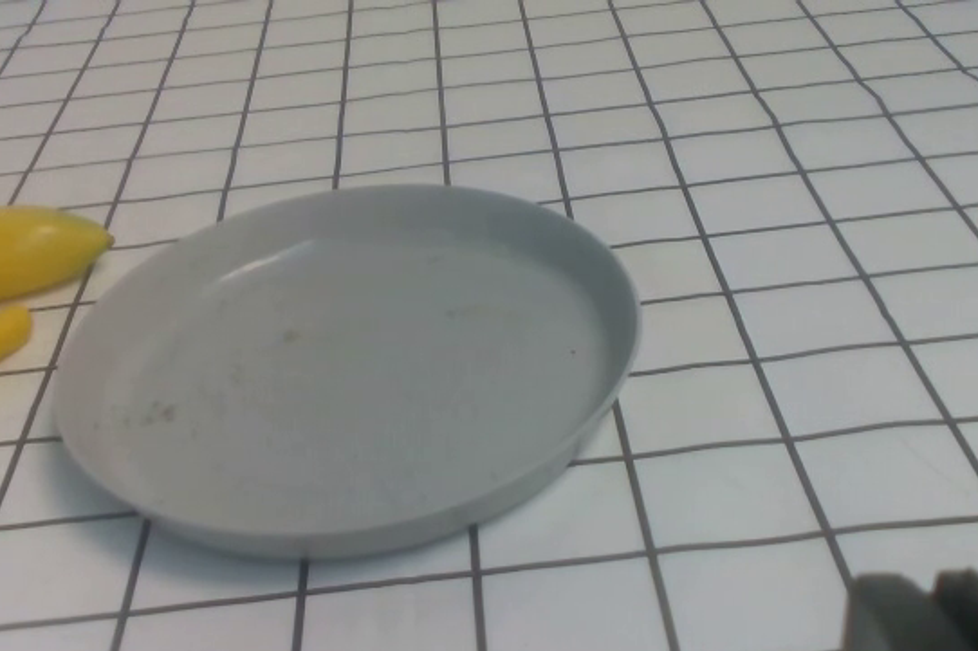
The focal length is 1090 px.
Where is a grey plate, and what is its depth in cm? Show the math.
Position in the image: (340, 374)
Edge pixels: (54, 406), (635, 341)
Span in the image = √((635 - 54)² + (406 - 341)²) = 585 px
True span ≈ 18.3 cm
Distance from the camera = focal length × true span / span in the image = 1090 × 18.3 / 585 = 34.1 cm
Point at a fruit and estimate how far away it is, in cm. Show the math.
Position in the image: (2, 253)
Edge pixels: (22, 205), (27, 292)
Span in the image = √((27 - 22)² + (292 - 205)²) = 87 px
True span ≈ 3.3 cm
Distance from the camera = focal length × true span / span in the image = 1090 × 3.3 / 87 = 41.3 cm
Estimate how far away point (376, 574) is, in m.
0.30
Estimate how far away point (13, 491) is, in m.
0.34
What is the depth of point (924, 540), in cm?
29.7
